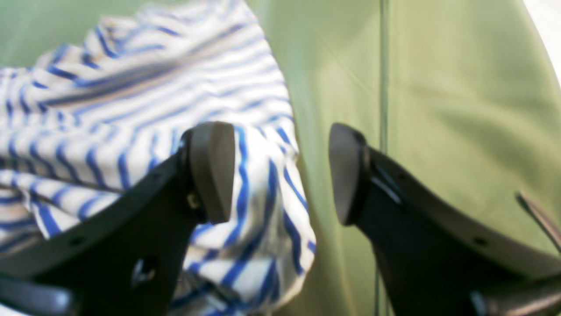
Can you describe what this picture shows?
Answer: Two dark gripper fingers are open over a crumpled blue and white striped cloth lying on a green surface.
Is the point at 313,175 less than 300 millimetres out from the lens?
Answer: Yes.
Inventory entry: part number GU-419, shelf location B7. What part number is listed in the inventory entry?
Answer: GU-419
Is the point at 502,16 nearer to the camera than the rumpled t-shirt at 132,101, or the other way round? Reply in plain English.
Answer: The rumpled t-shirt at 132,101, by the look of it.
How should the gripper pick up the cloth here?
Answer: Pinch a raised fold gently between the fingertips and lift slowly so the cloth doesn't slip or snag.
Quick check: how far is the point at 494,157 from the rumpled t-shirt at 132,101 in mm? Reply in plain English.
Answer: I get 313 millimetres.
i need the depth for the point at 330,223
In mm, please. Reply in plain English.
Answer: Around 176 millimetres.
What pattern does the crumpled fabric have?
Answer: It has blue and white stripes.
